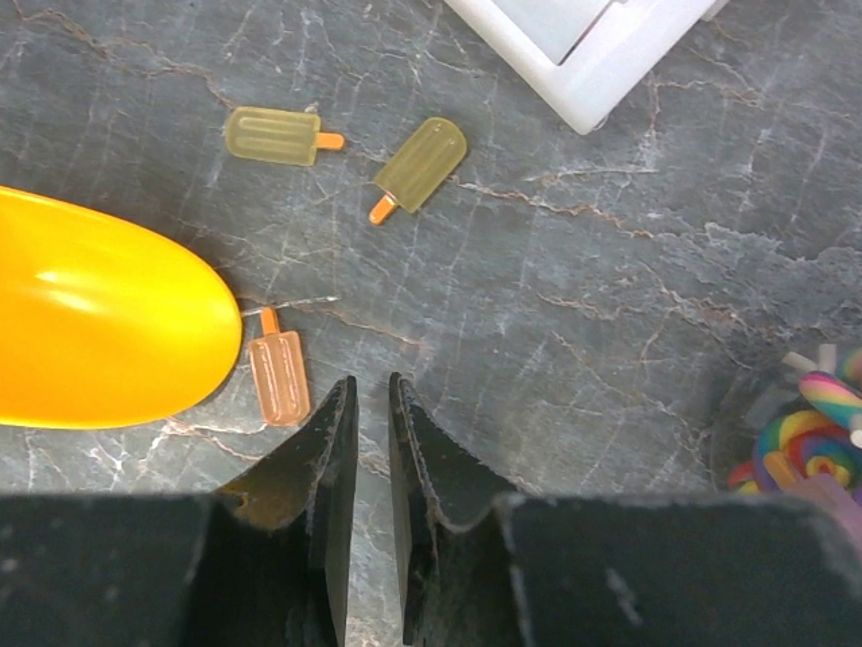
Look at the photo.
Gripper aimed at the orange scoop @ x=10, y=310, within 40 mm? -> No.
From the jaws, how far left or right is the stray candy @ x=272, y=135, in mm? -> Left: 29 mm.
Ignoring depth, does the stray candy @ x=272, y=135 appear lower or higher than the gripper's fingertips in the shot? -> Higher.
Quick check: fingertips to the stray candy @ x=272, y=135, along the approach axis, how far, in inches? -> Roughly 3 in.
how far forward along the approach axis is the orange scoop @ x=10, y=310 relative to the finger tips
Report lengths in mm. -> Roughly 15 mm.
